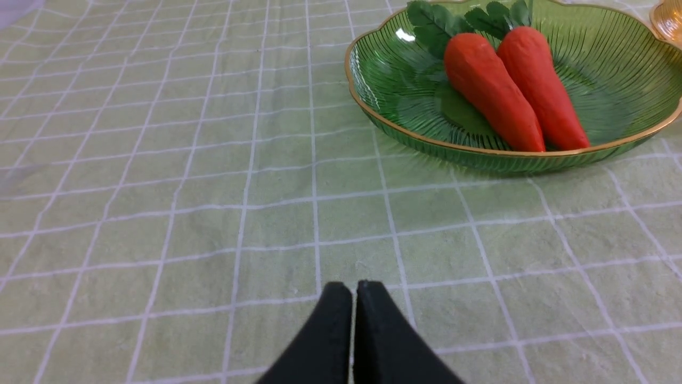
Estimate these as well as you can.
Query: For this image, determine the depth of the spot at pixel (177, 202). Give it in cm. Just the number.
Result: 33.3
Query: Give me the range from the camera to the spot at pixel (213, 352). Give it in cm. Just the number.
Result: 24.4
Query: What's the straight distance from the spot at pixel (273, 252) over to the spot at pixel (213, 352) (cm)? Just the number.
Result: 6.9
